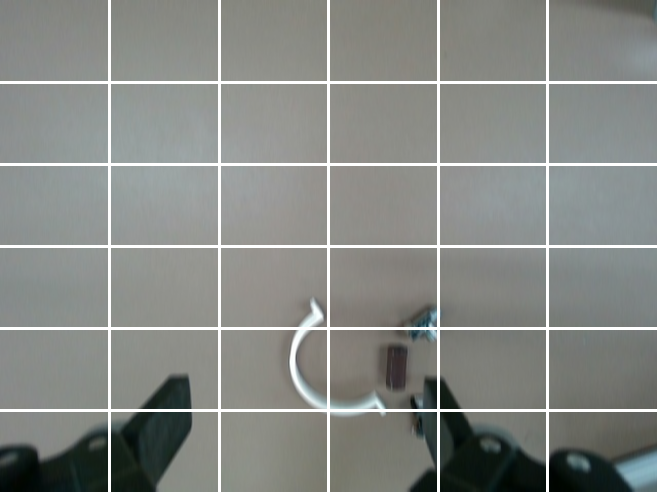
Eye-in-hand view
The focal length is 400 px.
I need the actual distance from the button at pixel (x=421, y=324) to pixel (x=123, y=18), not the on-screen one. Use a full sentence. The Euclidean distance from the button at pixel (x=421, y=324) to pixel (x=123, y=18) measures 594 mm.
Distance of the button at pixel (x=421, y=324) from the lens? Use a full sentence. From where the picture was taken, the button at pixel (x=421, y=324) is about 585 mm away.
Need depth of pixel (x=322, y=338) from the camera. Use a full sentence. The image puts pixel (x=322, y=338) at a depth of 596 mm.
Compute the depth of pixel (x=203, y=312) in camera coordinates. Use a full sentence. Pixel (x=203, y=312) is at a depth of 582 mm.
